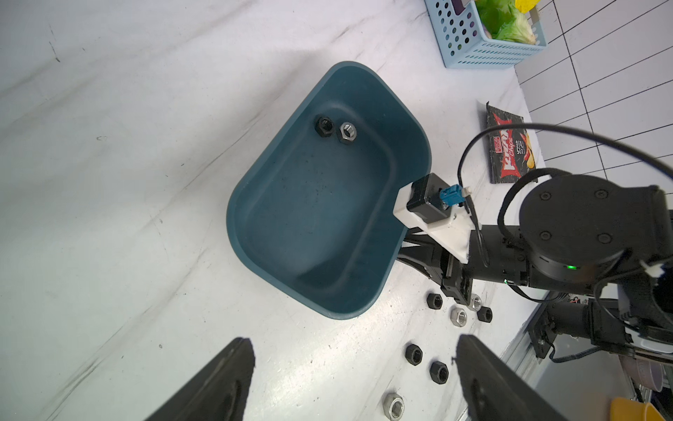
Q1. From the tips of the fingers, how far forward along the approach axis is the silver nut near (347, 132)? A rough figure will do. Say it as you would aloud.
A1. two hundred sixty-five millimetres

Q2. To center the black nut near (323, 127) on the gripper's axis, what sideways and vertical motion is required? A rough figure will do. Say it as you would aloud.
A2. left: thirty millimetres and up: forty-three millimetres

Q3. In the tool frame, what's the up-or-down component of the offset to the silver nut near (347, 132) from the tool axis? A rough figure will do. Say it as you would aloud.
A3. up: thirty-four millimetres

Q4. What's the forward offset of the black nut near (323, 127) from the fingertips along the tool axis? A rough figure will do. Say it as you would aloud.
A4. two hundred forty-nine millimetres

